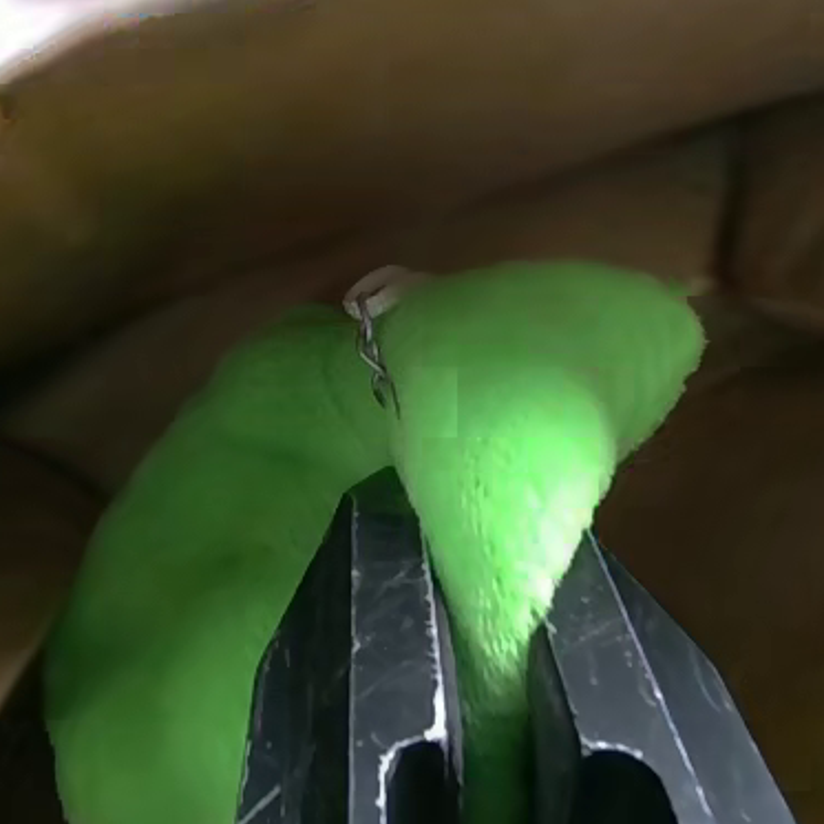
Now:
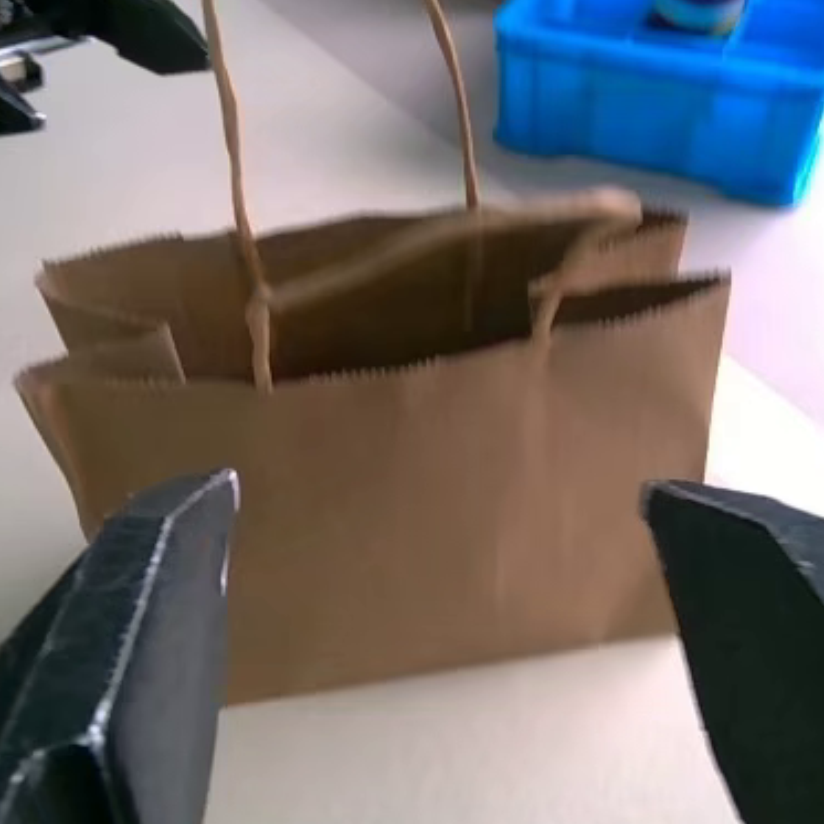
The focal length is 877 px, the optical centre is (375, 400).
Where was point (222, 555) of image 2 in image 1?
on the gripper
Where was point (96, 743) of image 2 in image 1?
on the gripper
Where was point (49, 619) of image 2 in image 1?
on the gripper
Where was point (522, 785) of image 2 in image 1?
out of view
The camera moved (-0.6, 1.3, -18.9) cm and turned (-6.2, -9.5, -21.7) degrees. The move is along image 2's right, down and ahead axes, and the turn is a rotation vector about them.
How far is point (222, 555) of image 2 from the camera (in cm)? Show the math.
In image 1: it moves with the camera, so can't triangulate
Depth: about 9.0 cm
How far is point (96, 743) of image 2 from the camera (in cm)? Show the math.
In image 1: it moves with the camera, so can't triangulate
Depth: about 5.8 cm
